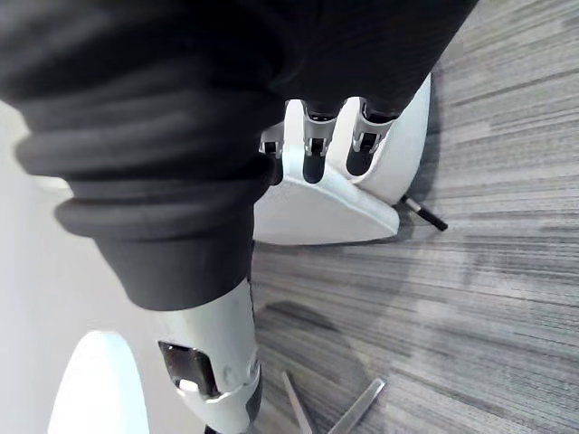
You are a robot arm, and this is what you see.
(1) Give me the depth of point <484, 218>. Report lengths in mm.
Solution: 557
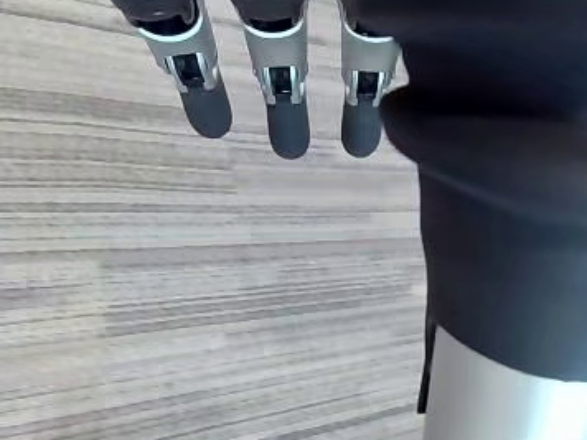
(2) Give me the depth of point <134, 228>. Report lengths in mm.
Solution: 529
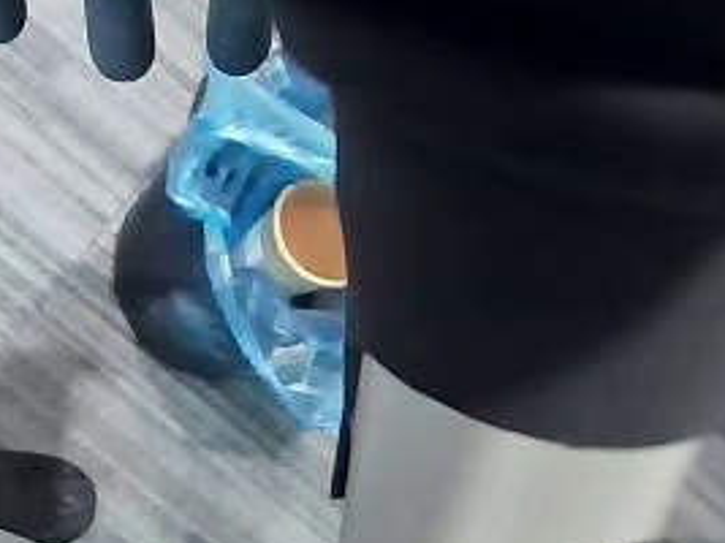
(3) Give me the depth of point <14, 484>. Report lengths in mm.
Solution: 534
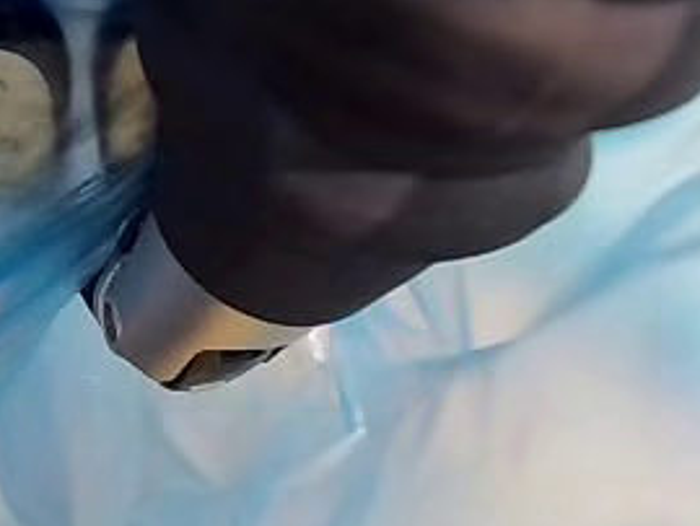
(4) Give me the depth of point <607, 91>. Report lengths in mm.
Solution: 73
